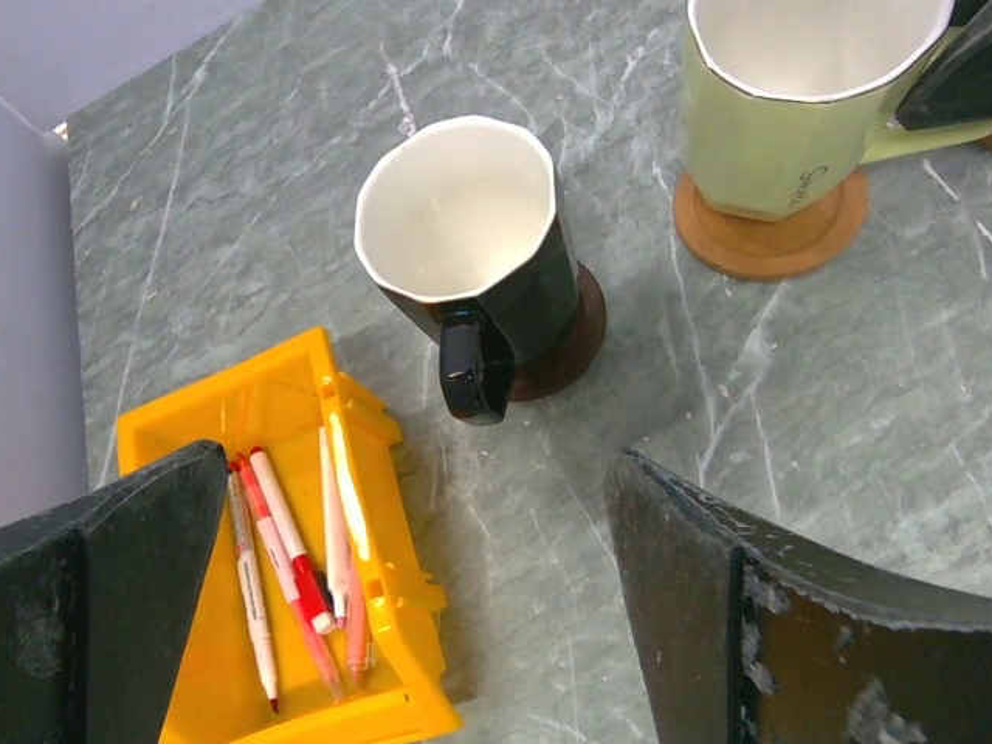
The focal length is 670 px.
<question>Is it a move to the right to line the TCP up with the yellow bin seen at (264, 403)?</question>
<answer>No.</answer>
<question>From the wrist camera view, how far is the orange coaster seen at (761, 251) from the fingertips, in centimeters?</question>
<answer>About 25.6cm.</answer>
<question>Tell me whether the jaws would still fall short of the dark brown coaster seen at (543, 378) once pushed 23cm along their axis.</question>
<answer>No.</answer>
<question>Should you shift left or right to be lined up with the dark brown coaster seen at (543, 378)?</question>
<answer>Right.</answer>
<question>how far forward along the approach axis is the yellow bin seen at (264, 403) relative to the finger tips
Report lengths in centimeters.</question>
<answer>About 12.4cm.</answer>
